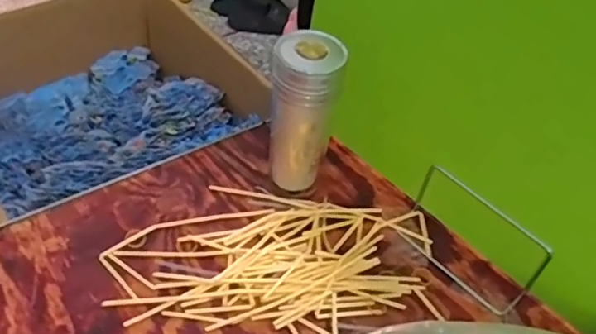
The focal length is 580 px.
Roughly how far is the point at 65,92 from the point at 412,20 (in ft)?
2.236

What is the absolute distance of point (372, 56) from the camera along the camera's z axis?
0.749 meters

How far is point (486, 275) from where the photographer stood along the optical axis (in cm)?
62.3

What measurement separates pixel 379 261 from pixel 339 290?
0.055 meters

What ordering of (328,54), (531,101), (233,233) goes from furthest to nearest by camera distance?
(531,101) > (233,233) > (328,54)

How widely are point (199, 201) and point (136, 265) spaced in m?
0.103

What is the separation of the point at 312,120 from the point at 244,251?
0.495 ft

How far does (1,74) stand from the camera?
1040 millimetres

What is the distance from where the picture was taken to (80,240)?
0.601 meters

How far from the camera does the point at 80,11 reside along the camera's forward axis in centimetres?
106.8

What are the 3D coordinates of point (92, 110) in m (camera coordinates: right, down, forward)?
(-0.388, -0.107, 1.099)

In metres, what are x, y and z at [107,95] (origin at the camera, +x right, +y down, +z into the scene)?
(-0.369, -0.138, 1.126)

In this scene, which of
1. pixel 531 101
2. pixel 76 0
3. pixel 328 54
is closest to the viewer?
pixel 328 54

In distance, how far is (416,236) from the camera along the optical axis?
64.0 centimetres

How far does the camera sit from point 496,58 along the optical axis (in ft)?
2.373

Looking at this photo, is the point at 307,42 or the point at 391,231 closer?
the point at 307,42

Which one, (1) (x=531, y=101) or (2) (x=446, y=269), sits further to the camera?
(1) (x=531, y=101)

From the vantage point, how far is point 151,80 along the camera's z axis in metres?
1.172

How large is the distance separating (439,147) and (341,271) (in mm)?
267

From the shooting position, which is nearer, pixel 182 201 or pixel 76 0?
pixel 182 201

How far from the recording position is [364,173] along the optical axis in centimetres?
71.7

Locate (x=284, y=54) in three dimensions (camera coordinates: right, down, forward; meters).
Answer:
(-0.013, -0.105, 0.543)

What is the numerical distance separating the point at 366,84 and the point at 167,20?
55.2cm
